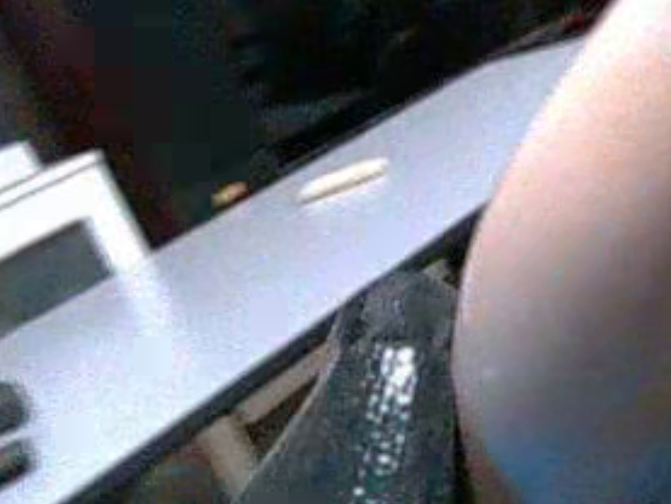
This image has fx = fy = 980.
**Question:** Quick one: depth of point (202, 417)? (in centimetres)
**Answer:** It's 79.1 centimeters away.

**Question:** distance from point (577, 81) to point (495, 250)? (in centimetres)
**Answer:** The distance is about 1.2 centimeters.

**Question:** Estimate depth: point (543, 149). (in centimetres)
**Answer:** Around 6.0 centimeters.

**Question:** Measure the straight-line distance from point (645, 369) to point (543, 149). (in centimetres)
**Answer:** Looks like 1.5 centimeters.

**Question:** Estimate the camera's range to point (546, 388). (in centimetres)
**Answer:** Maybe 6.0 centimeters.

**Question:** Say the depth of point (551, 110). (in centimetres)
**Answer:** Roughly 6.1 centimeters.

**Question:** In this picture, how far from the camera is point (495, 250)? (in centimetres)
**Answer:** Its depth is about 6.3 centimeters.

